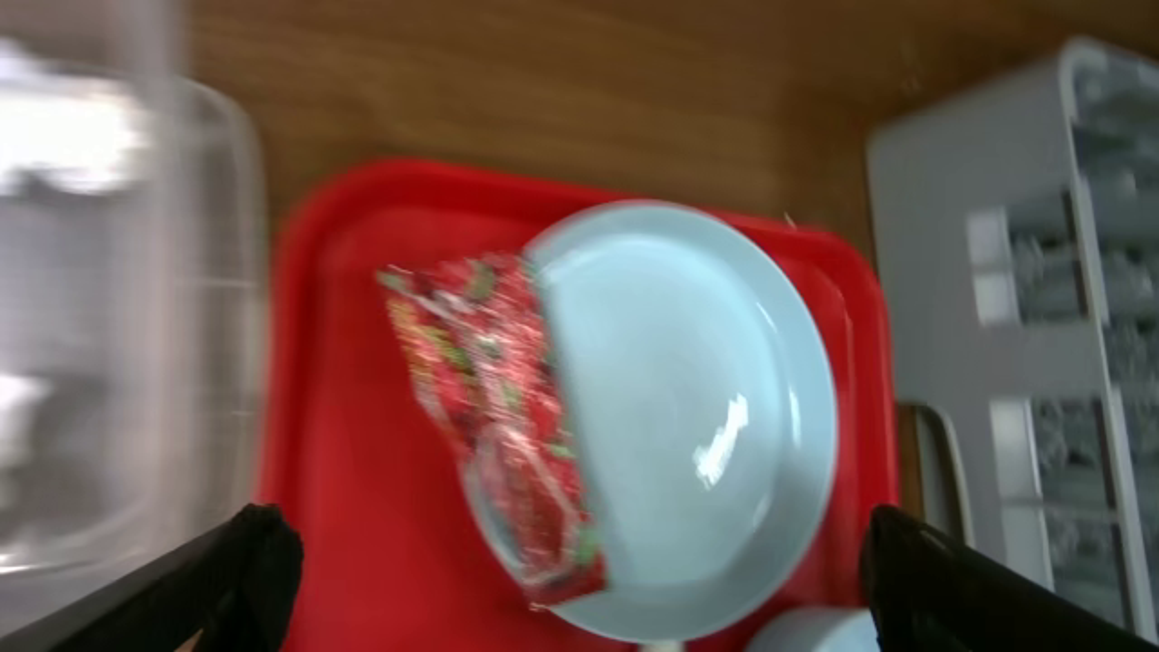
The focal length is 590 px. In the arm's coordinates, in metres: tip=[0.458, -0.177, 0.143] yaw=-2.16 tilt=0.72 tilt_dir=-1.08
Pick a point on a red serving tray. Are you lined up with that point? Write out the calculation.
Red serving tray: pixel (408, 587)
Where the gripper would land, going straight down: (431, 471)
Gap right in the image ≈ -0.007 m
Gap up in the image ≈ -0.043 m
Image right, in the arm's axes = (cos(yaw), sin(yaw)) = (cos(-2.16), sin(-2.16)) = (-0.556, -0.831)
Image up, in the arm's axes = (-sin(yaw), cos(yaw)) = (0.831, -0.556)
Move = gap right × image right + gap up × image up = -0.007 × (-0.556, -0.831) + (-0.043) × (0.831, -0.556) = (-0.032, 0.030) m
New position = tip + move = (0.458, -0.177) + (-0.032, 0.030) = (0.426, -0.147) m
Distance to move = √((-0.032)² + 0.030²) = 0.044 m
Lined up (within 0.02 m)? 0.044 ≥ 0.02, so no
